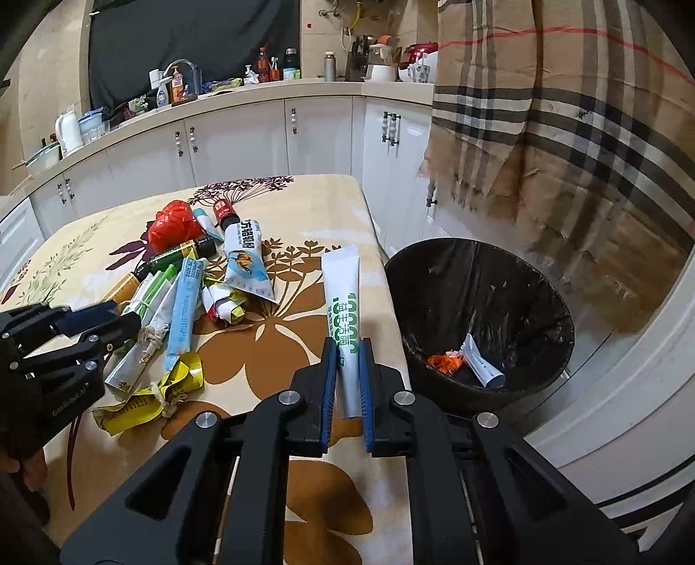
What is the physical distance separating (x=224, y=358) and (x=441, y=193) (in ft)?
2.19

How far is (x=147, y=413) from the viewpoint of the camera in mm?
109

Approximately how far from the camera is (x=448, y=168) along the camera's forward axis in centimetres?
52.0

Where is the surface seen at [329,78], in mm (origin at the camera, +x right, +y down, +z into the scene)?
(-109, -1162, 1219)

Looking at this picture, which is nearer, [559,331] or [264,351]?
[264,351]

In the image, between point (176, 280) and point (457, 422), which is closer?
point (457, 422)

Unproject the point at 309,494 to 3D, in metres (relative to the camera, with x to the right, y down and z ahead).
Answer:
(-0.019, 0.104, 0.098)

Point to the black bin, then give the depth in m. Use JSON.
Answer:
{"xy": [478, 270], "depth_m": 0.397}

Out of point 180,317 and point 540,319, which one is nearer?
point 180,317

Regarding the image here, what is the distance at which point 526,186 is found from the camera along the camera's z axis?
337 millimetres

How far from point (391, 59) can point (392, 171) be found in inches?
27.66

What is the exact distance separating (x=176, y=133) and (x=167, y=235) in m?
1.00

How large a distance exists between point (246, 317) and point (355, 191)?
23.8cm

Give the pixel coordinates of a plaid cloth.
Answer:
[565,109]

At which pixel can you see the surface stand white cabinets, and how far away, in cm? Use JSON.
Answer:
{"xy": [243, 135], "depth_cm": 94.7}

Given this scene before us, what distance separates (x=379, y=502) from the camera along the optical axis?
9.5cm

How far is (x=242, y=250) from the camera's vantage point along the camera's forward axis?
19.9 centimetres

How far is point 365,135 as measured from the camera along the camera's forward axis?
107.8 centimetres

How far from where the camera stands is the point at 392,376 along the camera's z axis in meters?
0.09

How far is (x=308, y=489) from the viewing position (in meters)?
0.10
